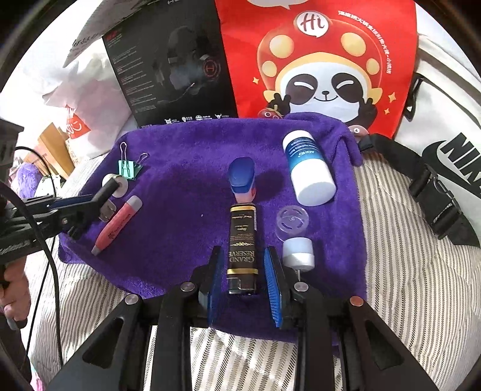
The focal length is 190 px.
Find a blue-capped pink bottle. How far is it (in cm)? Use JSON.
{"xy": [242, 180], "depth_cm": 15.0}
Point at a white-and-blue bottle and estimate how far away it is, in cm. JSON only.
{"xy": [307, 171], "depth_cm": 14.5}
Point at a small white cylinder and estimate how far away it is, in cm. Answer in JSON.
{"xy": [298, 252], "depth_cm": 12.0}
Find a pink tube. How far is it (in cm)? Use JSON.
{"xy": [117, 224], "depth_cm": 17.1}
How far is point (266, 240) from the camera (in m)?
0.151
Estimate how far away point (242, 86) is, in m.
0.197
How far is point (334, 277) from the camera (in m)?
0.113
